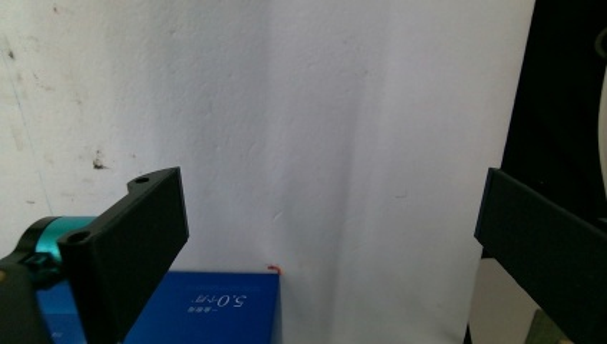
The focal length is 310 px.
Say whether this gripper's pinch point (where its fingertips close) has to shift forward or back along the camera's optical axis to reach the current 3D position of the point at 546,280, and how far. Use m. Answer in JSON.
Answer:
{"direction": "back", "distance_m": 0.037}

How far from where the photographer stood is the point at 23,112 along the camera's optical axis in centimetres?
18.9

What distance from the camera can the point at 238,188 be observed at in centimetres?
20.4

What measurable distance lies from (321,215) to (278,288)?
0.060m

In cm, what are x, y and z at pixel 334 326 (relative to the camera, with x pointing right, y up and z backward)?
(2.4, -11.9, -24.1)

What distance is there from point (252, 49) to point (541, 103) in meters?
0.268

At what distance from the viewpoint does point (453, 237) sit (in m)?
0.217

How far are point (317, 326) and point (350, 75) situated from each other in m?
0.186

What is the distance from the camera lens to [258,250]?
0.219 m

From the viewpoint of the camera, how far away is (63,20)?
173 mm

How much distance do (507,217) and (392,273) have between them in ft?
0.492

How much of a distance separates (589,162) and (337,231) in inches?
10.12

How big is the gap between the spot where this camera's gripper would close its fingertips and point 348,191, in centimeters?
9.5

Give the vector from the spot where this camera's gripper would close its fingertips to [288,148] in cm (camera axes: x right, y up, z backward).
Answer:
(-1.9, 2.2, -8.3)

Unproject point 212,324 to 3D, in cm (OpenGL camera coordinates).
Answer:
(-5.3, -8.8, -17.9)

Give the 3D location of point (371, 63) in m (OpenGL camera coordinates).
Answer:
(0.040, 0.063, -0.181)

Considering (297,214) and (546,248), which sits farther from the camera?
(297,214)

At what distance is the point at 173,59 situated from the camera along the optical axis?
0.180 meters

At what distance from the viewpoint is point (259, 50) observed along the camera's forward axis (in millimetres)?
179

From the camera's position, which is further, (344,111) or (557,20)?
(557,20)

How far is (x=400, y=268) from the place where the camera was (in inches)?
8.85

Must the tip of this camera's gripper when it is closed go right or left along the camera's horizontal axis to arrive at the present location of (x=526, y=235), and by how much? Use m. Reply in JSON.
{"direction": "right", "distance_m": 0.050}

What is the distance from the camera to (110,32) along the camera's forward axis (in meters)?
0.175

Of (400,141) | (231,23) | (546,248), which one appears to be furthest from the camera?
(400,141)

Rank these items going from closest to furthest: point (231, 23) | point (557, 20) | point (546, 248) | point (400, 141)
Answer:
point (546, 248) → point (231, 23) → point (400, 141) → point (557, 20)

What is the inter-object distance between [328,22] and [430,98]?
0.075 meters
